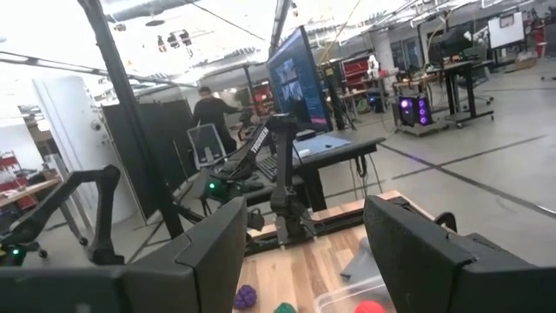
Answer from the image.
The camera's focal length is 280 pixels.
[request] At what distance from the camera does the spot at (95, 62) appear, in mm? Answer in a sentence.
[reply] In this image, the depth of the spot at (95, 62) is roughly 3789 mm.
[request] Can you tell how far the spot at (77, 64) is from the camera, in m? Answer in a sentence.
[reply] From the viewpoint of this photo, the spot at (77, 64) is 3.541 m away.
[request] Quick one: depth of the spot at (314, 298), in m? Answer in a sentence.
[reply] The distance between the lens and the spot at (314, 298) is 0.654 m.
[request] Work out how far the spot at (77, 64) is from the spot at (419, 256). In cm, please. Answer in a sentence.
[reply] A string stretched from the spot at (77, 64) to the spot at (419, 256) would measure 449.7 cm.
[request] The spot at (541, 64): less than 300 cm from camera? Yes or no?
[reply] no
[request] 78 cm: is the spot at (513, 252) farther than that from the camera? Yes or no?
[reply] yes
